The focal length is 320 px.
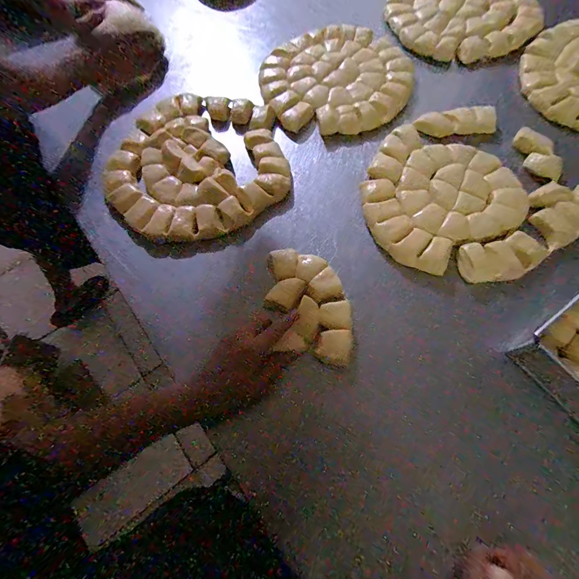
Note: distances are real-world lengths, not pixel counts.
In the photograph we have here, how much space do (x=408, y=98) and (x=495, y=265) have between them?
334 millimetres

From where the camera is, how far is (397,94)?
1.800 feet

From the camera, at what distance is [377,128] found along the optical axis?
0.538 metres

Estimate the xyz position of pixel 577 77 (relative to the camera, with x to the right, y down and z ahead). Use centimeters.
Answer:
(48.8, -35.9, 54.1)

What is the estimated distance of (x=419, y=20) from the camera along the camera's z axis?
62.2 centimetres

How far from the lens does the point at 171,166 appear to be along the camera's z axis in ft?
1.625

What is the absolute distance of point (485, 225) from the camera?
44.6 centimetres

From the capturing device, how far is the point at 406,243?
1.447 ft

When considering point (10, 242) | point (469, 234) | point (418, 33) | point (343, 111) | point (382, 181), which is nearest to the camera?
point (10, 242)

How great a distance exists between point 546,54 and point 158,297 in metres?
0.784

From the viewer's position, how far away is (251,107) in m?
0.562

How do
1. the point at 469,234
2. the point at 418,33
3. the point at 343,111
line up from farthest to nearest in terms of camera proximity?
the point at 418,33 > the point at 343,111 > the point at 469,234

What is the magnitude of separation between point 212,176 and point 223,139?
0.114 metres

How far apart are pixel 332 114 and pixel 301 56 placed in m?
0.165

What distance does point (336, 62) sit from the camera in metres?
0.590

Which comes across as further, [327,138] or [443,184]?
[327,138]

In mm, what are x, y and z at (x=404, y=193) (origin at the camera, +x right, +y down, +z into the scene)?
(170, -143, 474)

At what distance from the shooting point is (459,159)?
1.602 feet

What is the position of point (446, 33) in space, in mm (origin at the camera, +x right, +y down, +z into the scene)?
(300, -487, 608)

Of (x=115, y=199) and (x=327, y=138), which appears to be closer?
(x=115, y=199)

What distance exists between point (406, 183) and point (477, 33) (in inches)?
15.78

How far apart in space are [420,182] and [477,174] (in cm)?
8.5

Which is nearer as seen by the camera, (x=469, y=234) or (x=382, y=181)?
(x=469, y=234)
